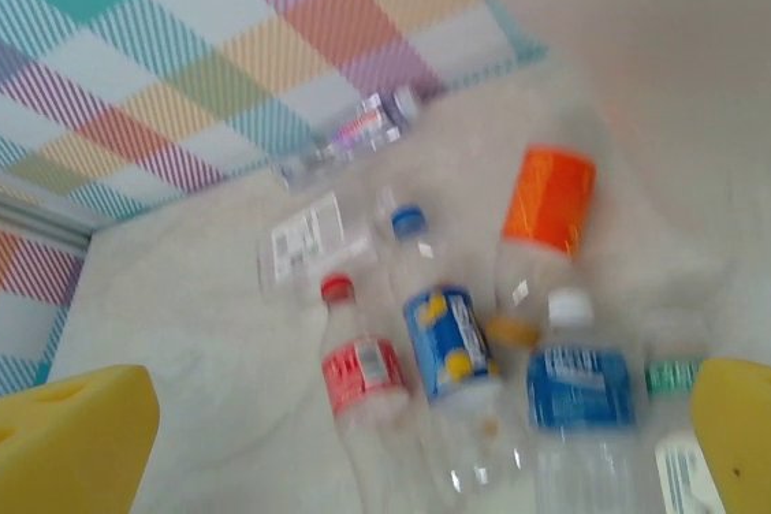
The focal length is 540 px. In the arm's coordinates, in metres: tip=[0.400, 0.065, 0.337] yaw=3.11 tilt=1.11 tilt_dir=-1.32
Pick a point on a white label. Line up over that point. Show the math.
White label: pixel (312, 233)
Where the gripper would land: (662, 484)
Gap right in the picture ≈ -0.268 m
Gap up in the picture ≈ 0.227 m
Picture right, in the arm's axes = (cos(yaw), sin(yaw)) = (cos(3.11), sin(3.11)) = (-1.000, 0.032)
Picture up, in the arm's axes = (-sin(yaw), cos(yaw)) = (-0.032, -1.000)
Move = gap right · picture right + gap up · picture up = -0.268 · (-1.000, 0.032) + 0.227 · (-0.032, -1.000) = (0.261, -0.236) m
Goal = tip + move = (0.400, 0.065) + (0.261, -0.236) = (0.661, -0.171) m
Length of the move = √(0.261² + (-0.236)²) = 0.352 m
Already lined up (within 0.02 m)? 0.352 ≥ 0.02, so no
